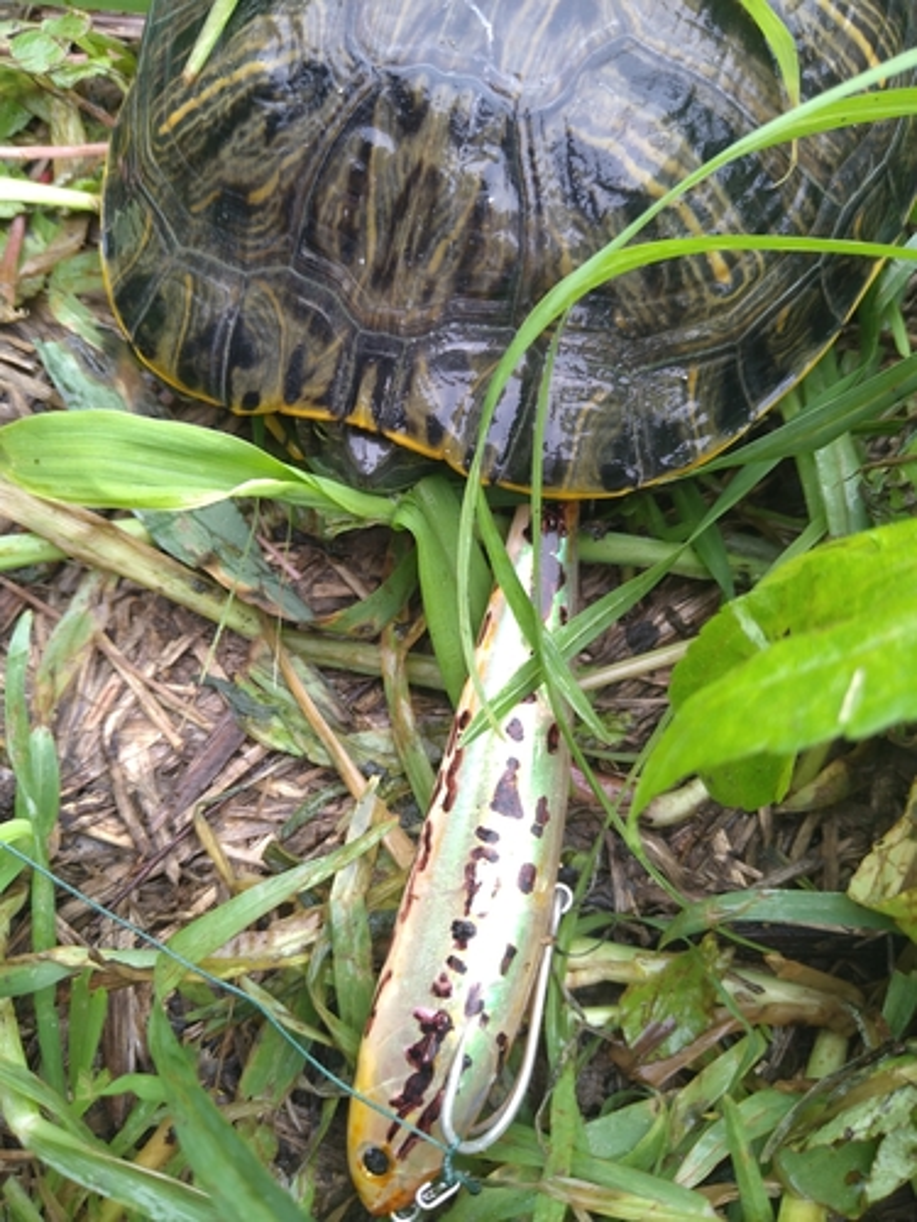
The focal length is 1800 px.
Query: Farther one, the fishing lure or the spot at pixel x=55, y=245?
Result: The spot at pixel x=55, y=245
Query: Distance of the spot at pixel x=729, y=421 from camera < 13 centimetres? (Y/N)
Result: N
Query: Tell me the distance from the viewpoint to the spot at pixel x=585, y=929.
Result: Around 33 centimetres
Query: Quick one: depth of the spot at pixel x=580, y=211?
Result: Around 31 centimetres
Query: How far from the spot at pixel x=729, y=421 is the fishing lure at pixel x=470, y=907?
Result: Around 10 centimetres
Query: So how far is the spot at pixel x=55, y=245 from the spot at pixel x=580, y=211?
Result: Around 11 centimetres
